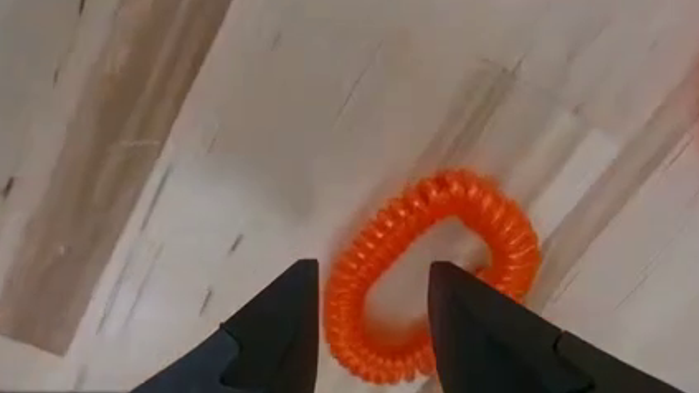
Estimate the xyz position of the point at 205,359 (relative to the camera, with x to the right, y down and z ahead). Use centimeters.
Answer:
(-1.8, 2.0, 6.4)

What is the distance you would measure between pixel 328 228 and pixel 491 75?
0.162 feet

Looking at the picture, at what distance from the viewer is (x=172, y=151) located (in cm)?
11.3

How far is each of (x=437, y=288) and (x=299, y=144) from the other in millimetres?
42

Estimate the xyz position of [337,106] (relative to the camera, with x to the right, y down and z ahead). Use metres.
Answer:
(-0.003, -0.019, 0.112)

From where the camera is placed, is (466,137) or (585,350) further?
(466,137)

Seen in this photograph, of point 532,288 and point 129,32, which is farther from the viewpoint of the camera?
point 532,288

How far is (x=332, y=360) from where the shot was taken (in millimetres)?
143

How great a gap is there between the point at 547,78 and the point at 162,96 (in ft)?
0.263

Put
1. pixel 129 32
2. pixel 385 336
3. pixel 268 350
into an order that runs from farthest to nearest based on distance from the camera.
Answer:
pixel 385 336
pixel 129 32
pixel 268 350

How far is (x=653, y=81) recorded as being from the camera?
0.117 m

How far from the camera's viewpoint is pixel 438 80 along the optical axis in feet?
0.367

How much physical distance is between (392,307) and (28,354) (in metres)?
0.093

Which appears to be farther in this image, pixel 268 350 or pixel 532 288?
pixel 532 288

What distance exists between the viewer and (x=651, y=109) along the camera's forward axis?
0.119m

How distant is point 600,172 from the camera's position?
12.5 centimetres

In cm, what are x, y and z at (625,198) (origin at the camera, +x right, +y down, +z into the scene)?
(6.6, 0.1, 12.9)

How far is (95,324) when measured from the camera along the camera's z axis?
0.427 feet

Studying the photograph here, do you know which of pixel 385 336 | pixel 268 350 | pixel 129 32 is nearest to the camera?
pixel 268 350

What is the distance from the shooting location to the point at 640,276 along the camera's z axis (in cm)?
14.0

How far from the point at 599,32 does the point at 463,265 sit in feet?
0.196

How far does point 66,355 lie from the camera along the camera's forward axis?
0.439 ft

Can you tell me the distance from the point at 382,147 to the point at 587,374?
0.065 m
